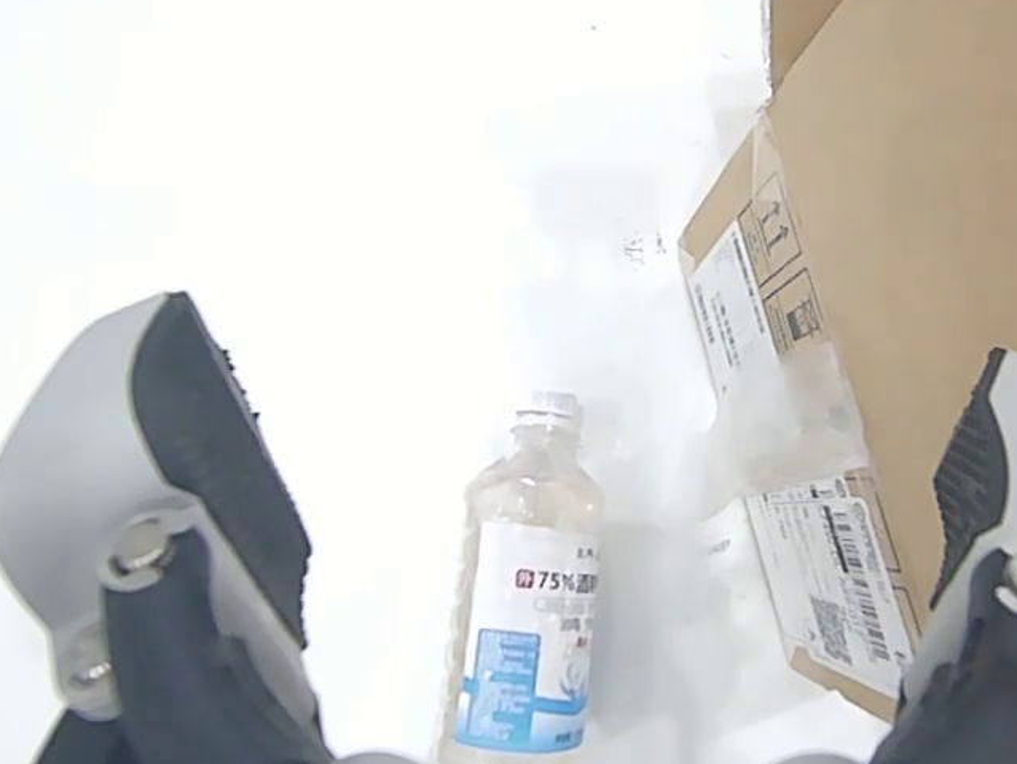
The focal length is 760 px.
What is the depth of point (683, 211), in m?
0.45
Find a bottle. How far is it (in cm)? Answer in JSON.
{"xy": [514, 718], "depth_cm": 32.1}
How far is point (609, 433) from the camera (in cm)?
41.8
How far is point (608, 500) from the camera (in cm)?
41.3
